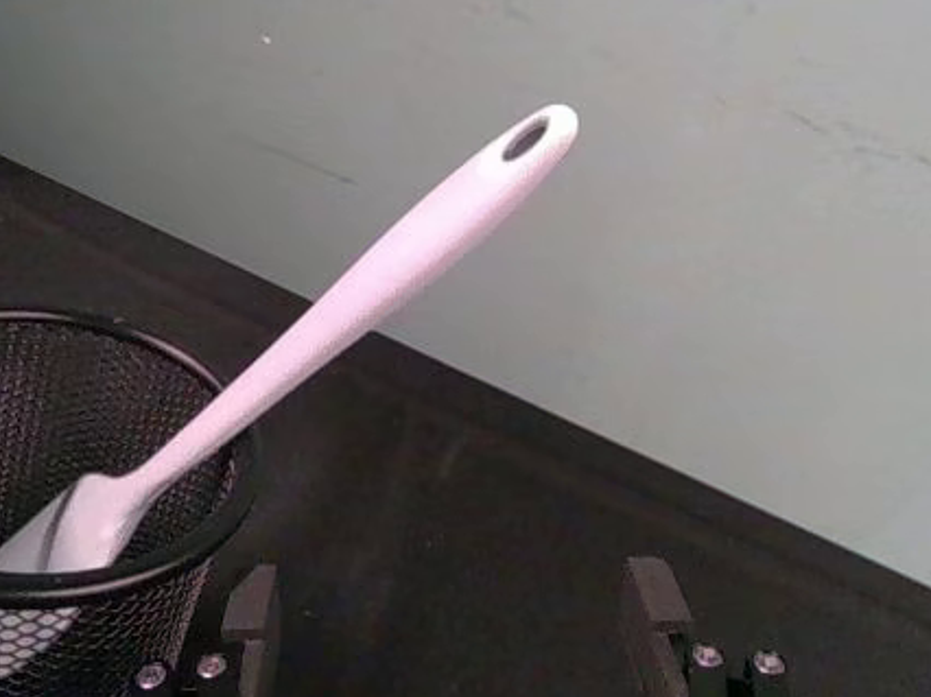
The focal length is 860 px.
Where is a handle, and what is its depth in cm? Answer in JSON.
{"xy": [497, 178], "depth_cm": 16.4}
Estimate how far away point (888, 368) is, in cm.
67.5
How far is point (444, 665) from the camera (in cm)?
28.9
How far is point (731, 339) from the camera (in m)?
0.71
